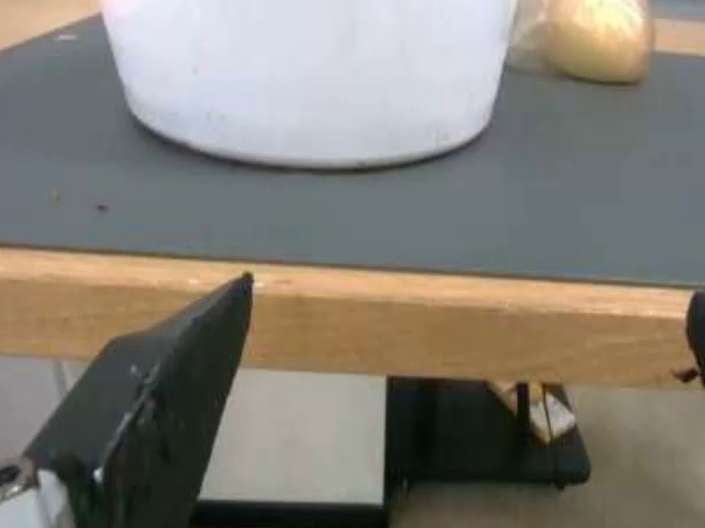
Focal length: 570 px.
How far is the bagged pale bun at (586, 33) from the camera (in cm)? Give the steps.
Real size ≈ 8.3 cm
Edges: (536, 52), (649, 10)
Size in pixels = √((649 - 536)² + (52 - 10)²) = 121 px
Depth = focal length · real size / size in pixels = 570 · 8.3 / 121 = 39.1 cm
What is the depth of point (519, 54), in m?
0.411
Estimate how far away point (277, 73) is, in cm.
21.8
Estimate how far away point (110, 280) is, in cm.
17.7
